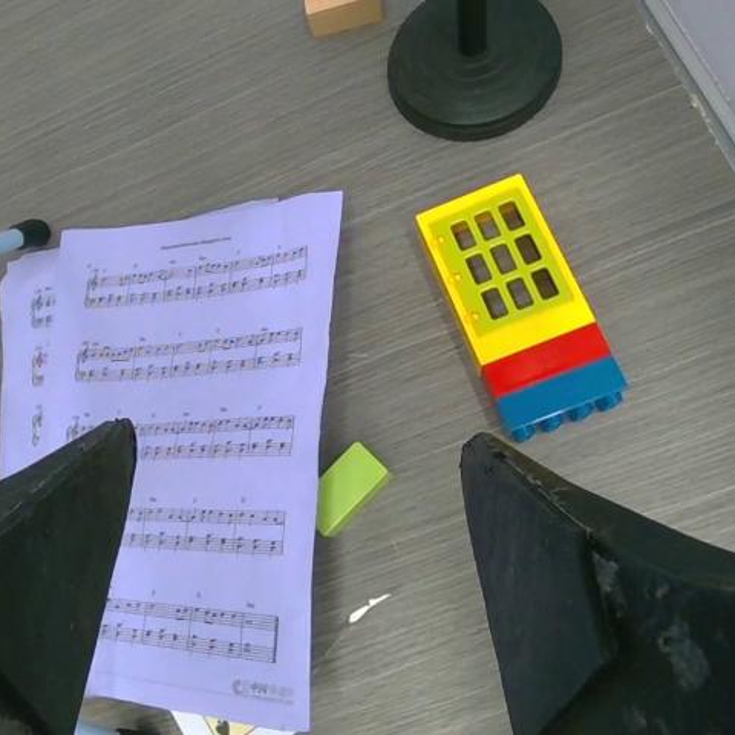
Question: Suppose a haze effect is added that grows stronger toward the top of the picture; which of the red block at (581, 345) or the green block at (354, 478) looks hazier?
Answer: The red block

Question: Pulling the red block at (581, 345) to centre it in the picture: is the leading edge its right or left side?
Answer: Left

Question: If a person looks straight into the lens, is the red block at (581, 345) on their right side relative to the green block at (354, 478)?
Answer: No

